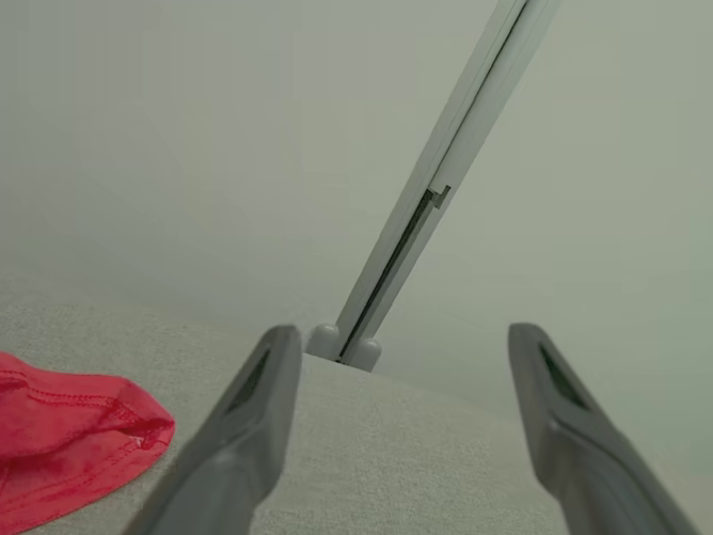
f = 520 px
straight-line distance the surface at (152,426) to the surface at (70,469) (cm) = 4.5
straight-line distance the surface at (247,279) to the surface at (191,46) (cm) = 29.1
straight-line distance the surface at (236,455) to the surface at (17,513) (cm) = 20.8
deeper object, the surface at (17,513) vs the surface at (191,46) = surface at (191,46)
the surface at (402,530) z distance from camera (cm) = 30.1
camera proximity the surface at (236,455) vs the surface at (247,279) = surface at (236,455)
